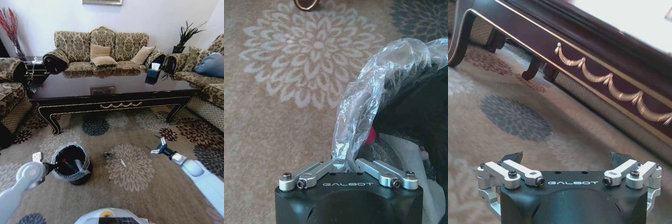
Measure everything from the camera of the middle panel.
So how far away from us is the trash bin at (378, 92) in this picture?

I'd estimate 6.5 inches.

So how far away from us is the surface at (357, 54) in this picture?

I'd estimate 23.0 inches.

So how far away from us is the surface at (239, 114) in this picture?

I'd estimate 17.6 inches.

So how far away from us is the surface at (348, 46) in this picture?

I'd estimate 23.4 inches.

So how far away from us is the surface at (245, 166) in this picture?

I'd estimate 15.7 inches.

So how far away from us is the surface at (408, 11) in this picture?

I'd estimate 28.1 inches.

